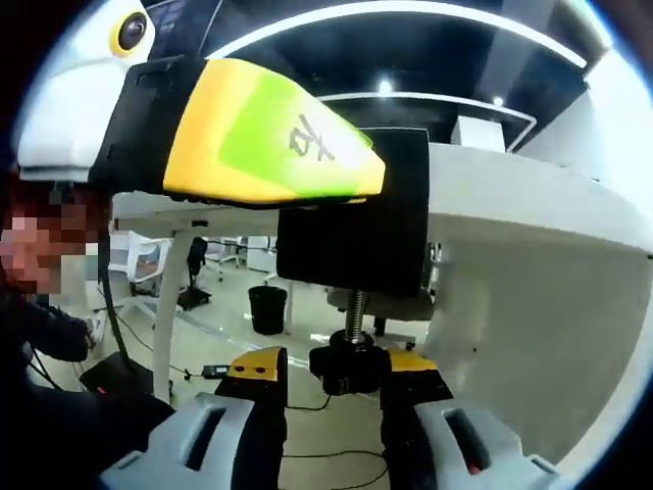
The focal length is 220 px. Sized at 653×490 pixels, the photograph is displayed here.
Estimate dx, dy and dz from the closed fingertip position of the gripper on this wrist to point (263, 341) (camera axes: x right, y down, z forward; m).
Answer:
(-0.464, 0.540, 1.062)

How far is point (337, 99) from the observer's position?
2.678 metres

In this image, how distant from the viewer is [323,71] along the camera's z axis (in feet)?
7.331

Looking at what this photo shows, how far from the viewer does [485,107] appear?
2062 millimetres

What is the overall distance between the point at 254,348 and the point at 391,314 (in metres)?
0.809

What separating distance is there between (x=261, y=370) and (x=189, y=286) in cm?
222.7

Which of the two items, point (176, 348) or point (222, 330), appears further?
point (222, 330)

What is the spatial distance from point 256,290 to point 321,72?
9.286 ft

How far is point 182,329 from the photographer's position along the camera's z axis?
42.98 inches

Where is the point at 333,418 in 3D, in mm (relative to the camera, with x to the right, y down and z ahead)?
(-15, 665, 635)

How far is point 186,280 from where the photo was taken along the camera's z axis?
1.726 metres

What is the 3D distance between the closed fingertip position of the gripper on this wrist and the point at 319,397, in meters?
0.868

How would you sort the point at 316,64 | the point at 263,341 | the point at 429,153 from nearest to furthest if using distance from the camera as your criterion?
the point at 429,153 → the point at 263,341 → the point at 316,64

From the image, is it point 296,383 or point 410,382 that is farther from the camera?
point 296,383

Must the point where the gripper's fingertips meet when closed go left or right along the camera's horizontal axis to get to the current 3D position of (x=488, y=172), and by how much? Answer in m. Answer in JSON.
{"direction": "right", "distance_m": 0.036}

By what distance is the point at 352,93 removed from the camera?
260.7cm

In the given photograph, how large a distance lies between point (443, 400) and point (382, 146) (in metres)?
0.086

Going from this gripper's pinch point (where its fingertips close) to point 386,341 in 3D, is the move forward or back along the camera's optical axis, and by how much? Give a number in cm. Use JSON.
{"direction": "forward", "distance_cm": 105.1}

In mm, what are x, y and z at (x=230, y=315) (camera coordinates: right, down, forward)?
(-833, 550, 1472)

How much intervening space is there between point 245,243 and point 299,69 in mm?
2714

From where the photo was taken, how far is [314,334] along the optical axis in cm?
136.6

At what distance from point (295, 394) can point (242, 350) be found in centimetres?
46.0

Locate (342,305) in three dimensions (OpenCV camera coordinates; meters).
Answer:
(0.024, 0.268, 0.934)

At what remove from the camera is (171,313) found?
0.465 meters

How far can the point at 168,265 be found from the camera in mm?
461

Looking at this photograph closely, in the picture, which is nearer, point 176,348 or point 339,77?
point 176,348

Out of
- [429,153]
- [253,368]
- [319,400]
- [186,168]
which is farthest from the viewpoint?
[319,400]
